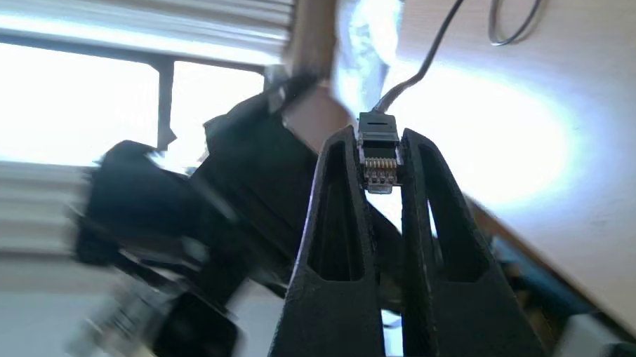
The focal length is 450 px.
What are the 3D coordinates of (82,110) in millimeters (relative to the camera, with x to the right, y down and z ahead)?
(-1412, -413, 2775)

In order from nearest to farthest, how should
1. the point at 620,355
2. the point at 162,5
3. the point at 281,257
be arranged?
1. the point at 281,257
2. the point at 620,355
3. the point at 162,5

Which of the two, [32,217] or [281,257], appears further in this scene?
[32,217]

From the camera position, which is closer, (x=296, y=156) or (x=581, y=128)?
(x=296, y=156)

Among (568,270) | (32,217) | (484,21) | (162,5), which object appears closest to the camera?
(568,270)

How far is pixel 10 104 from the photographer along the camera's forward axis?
8.892 feet

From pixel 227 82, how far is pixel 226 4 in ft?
1.671

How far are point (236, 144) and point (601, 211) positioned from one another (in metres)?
0.450

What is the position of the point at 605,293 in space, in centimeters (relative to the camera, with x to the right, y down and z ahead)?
(31.1, 12.5, 47.6)

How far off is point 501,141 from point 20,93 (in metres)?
2.872

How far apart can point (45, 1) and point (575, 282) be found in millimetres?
2699

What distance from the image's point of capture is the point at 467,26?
820 mm

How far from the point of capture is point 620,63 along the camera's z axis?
1.528ft

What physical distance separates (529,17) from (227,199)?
601 millimetres

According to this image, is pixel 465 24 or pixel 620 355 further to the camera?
pixel 465 24

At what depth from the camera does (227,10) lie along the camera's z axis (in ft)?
8.177

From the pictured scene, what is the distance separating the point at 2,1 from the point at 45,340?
190.8 cm

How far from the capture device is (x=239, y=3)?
2481mm

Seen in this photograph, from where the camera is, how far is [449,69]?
882 mm

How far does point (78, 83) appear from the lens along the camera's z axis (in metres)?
2.702

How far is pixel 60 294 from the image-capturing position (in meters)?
3.085

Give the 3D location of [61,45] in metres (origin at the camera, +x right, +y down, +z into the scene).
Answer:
(-1.449, -0.757, 2.596)

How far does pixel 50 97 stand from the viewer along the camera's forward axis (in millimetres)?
2721
